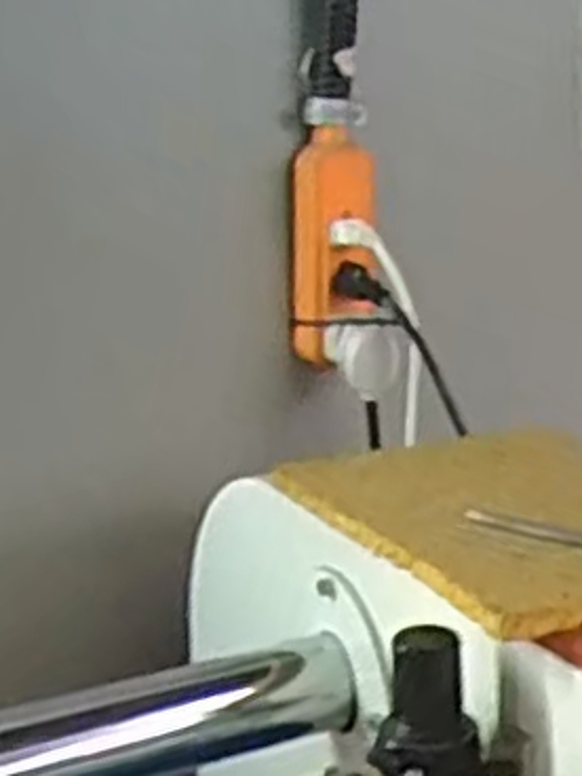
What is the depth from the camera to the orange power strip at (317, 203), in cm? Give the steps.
Opposite edges: (327, 126), (327, 366)
True span across the view ≈ 17.7 cm
Span in pixels = 366 - 126 = 240 px
Focal length ≈ 1320 px
Distance = focal length * true span / span in pixels = 1320 * 17.7 / 240 = 97.3 cm
